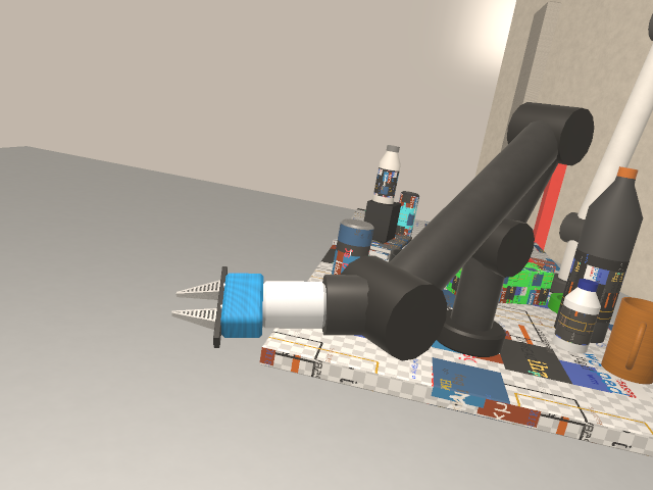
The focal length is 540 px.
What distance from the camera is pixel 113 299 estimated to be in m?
2.469

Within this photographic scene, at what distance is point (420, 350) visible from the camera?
0.571m

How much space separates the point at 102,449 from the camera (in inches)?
58.77

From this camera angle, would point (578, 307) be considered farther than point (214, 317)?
Yes

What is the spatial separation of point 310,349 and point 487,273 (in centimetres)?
29.0

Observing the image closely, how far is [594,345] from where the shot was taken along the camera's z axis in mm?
963

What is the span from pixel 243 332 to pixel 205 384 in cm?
146.0

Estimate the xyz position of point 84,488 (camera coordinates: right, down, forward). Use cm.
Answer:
(-60.2, 60.5, 134.6)

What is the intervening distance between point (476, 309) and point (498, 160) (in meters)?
0.234

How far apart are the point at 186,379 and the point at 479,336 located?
1357mm

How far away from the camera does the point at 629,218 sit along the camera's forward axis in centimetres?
91.6

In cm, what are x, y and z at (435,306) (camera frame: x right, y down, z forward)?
(11.3, 6.4, 56.3)

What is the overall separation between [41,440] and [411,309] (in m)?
1.367

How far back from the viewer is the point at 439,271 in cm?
59.9

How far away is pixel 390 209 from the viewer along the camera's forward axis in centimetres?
125.3

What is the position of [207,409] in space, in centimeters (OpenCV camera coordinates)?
(-38.5, 53.5, 175.7)

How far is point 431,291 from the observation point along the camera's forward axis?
0.552 metres

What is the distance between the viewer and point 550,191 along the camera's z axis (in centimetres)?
265.9

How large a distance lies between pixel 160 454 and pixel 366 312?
47.24 inches
